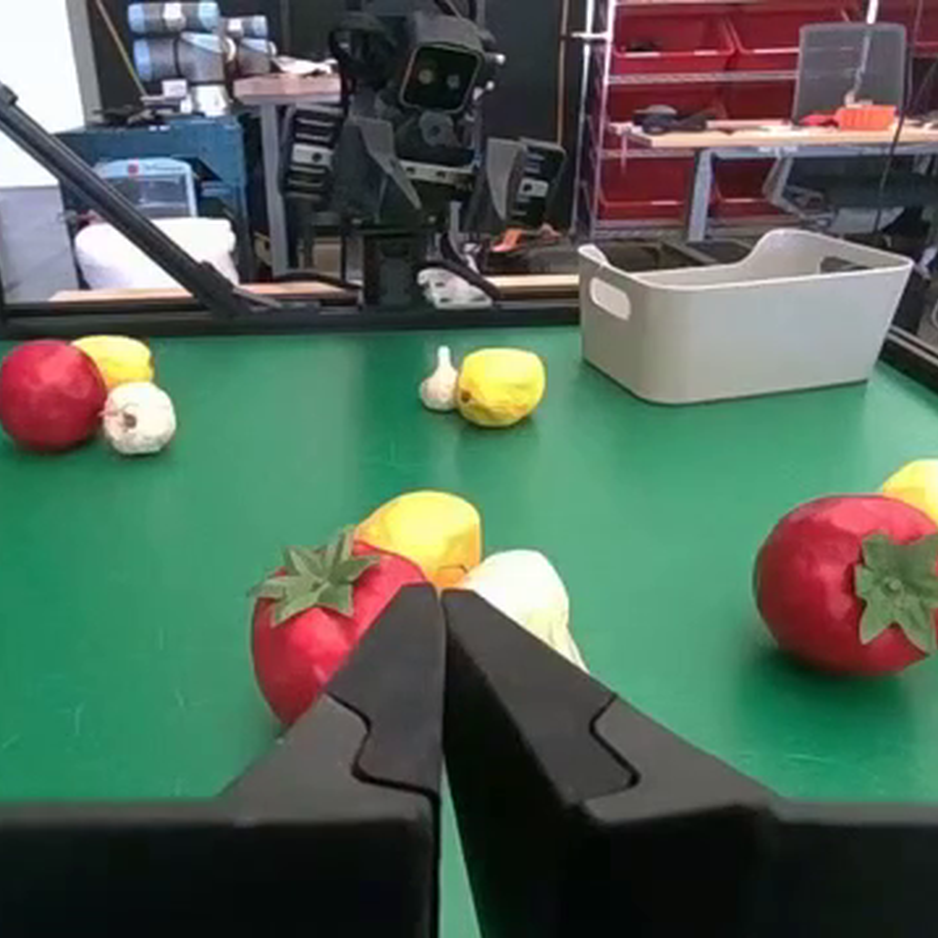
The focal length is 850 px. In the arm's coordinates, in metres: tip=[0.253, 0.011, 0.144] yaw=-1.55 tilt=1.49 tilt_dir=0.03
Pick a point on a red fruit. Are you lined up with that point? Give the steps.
Red fruit: pixel (863, 572)
Where the gripper would land, going straight down: below the picture
Offset right in the picture ~ 0.156 m
Offset up in the picture ~ 0.158 m
Picture right, in the arm's axes = (cos(yaw), sin(yaw)) = (cos(-1.55), sin(-1.55)) = (0.021, -1.000)
Picture up, in the arm's axes = (-sin(yaw), cos(yaw)) = (1.000, 0.021)
Move = offset right * picture right + offset up * picture up = 0.156 * (0.021, -1.000) + 0.158 * (1.000, 0.021) = (0.161, -0.153) m
New position = tip + move = (0.253, 0.011) + (0.161, -0.153) = (0.414, -0.142) m
Distance to move = sqrt(0.161**2 + (-0.153)**2) = 0.222 m
Lined up (within 0.02 m)? 0.222 >= 0.02, so no
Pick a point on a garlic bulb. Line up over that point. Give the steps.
Garlic bulb: pixel (140, 423)
Where the gripper would land, going straight down: below the picture
Offset right in the picture ~ -0.148 m
Offset up in the picture ~ 0.376 m
Picture right, in the arm's axes = (cos(yaw), sin(yaw)) = (cos(-1.55), sin(-1.55)) = (0.021, -1.000)
Picture up, in the arm's axes = (-sin(yaw), cos(yaw)) = (1.000, 0.021)
Move = offset right * picture right + offset up * picture up = -0.148 * (0.021, -1.000) + 0.376 * (1.000, 0.021) = (0.373, 0.156) m
New position = tip + move = (0.253, 0.011) + (0.373, 0.156) = (0.626, 0.167) m
Distance to move = sqrt(0.373**2 + 0.156**2) = 0.404 m
Already lined up (within 0.02 m)? 0.404 >= 0.02, so no
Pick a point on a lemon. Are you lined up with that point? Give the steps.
Lemon: pixel (501, 375)
Where the gripper would land, going straight down: below the picture
Offset right in the picture ~ 0.069 m
Offset up in the picture ~ 0.410 m
Picture right, in the arm's axes = (cos(yaw), sin(yaw)) = (cos(-1.55), sin(-1.55)) = (0.021, -1.000)
Picture up, in the arm's axes = (-sin(yaw), cos(yaw)) = (1.000, 0.021)
Move = offset right * picture right + offset up * picture up = 0.069 * (0.021, -1.000) + 0.410 * (1.000, 0.021) = (0.411, -0.060) m
New position = tip + move = (0.253, 0.011) + (0.411, -0.060) = (0.664, -0.049) m
Distance to move = sqrt(0.411**2 + (-0.060)**2) = 0.415 m
Lined up (within 0.02 m)? 0.415 >= 0.02, so no
